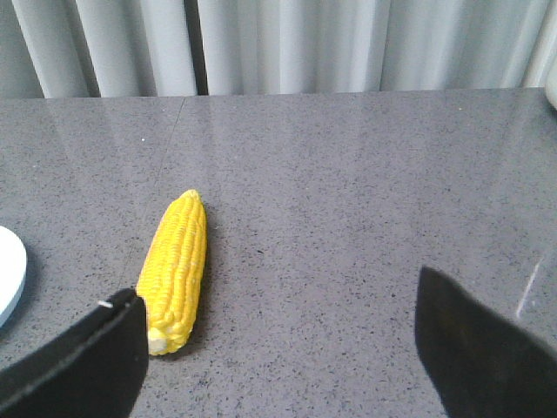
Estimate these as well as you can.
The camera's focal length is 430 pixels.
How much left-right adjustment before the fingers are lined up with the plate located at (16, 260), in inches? left: 9.1 in
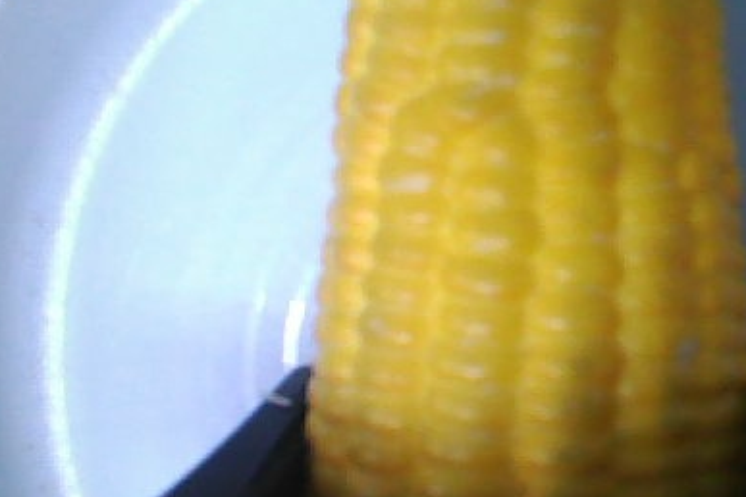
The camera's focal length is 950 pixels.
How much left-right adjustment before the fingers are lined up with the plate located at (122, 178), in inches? left: 2.5 in
